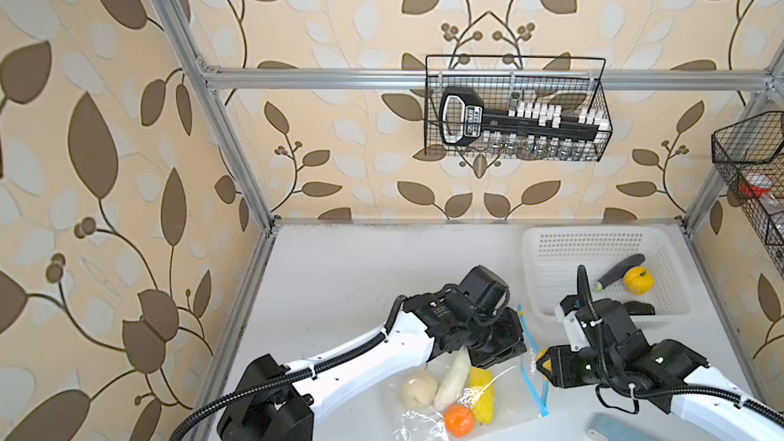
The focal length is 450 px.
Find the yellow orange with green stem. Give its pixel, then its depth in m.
(639, 280), 1.028 m
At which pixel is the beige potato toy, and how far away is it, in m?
(421, 391), 0.871 m
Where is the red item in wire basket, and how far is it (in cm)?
(754, 185), 82.4 cm
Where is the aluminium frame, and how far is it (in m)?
(776, 81), 0.911 m
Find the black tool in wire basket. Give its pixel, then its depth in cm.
(466, 118), 85.5 cm
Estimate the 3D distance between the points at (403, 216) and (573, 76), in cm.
57.2
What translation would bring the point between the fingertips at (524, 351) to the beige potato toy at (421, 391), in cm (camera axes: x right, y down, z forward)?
-18.9, 9.2, 7.3
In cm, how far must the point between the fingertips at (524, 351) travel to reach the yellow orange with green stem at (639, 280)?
39.9
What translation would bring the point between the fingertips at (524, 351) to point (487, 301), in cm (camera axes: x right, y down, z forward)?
-7.8, -10.2, -15.4
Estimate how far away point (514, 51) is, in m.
0.907
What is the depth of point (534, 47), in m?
0.898
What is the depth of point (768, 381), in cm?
97.6
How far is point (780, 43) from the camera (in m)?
0.893
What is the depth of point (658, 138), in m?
1.059
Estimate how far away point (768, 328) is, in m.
0.979
